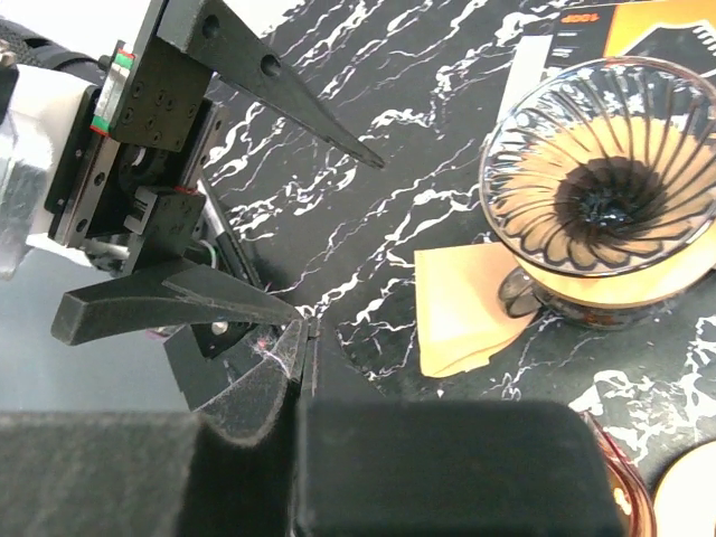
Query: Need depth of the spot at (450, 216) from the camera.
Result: 44.3 cm
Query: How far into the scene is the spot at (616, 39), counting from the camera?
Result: 37.6 cm
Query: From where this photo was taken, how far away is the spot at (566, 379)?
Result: 36.3 cm
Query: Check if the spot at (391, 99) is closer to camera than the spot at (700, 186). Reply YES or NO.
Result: NO
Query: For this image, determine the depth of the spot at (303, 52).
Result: 58.9 cm
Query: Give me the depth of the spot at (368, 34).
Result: 55.6 cm
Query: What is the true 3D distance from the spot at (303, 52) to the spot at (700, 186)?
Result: 48.3 cm
